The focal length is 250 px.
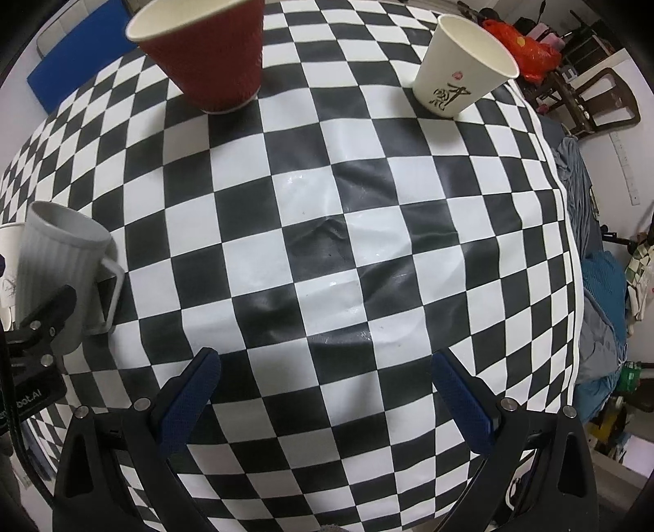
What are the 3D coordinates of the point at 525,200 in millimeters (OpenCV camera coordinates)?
(213, -83, 196)

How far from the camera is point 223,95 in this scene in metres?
0.142

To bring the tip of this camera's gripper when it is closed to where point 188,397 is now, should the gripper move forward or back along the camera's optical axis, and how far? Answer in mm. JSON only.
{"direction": "back", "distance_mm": 52}

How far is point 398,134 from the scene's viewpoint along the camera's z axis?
0.595 ft

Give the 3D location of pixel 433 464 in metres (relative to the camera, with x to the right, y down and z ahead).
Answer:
(0.111, 0.190, 0.188)

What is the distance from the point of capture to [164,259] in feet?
0.541

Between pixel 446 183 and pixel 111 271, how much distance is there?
0.297 metres

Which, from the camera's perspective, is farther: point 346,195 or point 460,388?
point 346,195

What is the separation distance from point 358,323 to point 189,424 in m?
0.132

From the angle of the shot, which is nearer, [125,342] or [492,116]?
[125,342]

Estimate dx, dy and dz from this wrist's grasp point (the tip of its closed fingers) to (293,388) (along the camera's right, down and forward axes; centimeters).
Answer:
(-2.4, 4.6, 4.6)

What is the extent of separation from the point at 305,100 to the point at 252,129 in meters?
0.051

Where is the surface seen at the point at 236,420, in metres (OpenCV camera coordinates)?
(-0.071, 0.114, 0.171)

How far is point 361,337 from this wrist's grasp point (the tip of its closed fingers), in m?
0.056

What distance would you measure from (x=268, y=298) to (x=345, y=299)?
5.4cm

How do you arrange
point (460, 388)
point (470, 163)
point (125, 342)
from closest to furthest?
point (460, 388)
point (125, 342)
point (470, 163)

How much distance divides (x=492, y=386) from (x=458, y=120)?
0.871 ft

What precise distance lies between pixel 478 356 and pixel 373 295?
12.0 centimetres

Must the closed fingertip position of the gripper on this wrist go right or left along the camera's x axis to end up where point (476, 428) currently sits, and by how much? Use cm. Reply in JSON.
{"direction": "right", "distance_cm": 5.0}

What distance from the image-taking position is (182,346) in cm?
16.7

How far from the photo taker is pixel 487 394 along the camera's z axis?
0.069 metres

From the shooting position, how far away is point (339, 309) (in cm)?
17.8

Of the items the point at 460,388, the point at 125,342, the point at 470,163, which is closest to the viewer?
the point at 460,388

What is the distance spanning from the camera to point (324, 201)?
0.176 metres

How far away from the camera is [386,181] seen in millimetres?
180

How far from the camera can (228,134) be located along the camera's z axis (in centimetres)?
16.8
